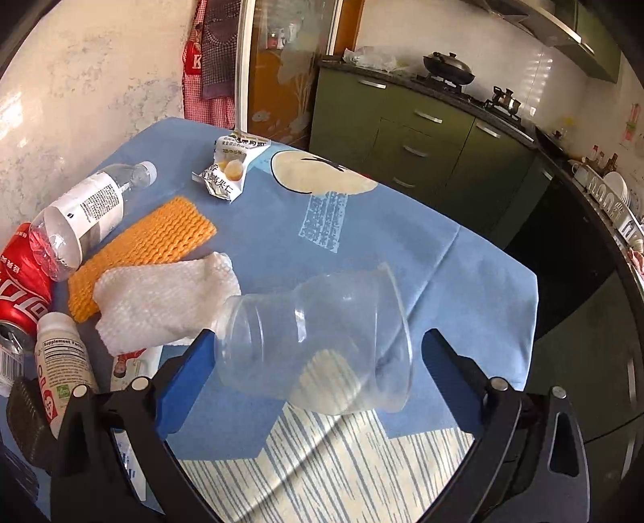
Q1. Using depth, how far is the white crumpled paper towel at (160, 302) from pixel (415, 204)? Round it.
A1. The distance is about 23 cm.

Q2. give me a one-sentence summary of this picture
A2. A gripper hovers over a kitchen table with a blue printed cloth, holding a clear plastic container on its side near a sponge cloth, a white crumpled cloth, bottles, a can and wrappers.

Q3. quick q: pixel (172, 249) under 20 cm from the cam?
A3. Yes

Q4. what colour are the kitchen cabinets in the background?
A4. Dark olive green

